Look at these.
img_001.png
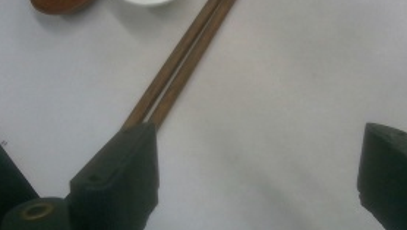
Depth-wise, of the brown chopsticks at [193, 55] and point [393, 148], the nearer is point [393, 148].
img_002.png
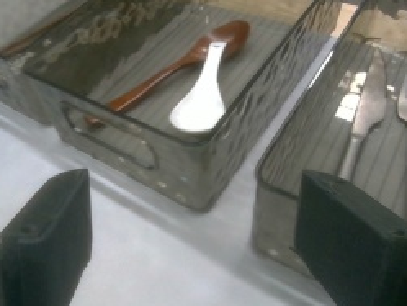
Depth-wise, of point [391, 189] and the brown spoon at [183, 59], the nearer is point [391, 189].
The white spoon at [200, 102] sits 29.9 cm from the camera.
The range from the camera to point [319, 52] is 35.7 cm.
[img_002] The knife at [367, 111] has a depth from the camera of 30.3 cm.
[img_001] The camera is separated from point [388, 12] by 18.3 cm.
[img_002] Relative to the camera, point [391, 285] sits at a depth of 7.2 cm.
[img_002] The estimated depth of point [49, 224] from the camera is 6.7 cm.
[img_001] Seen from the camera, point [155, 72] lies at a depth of 18.2 cm.
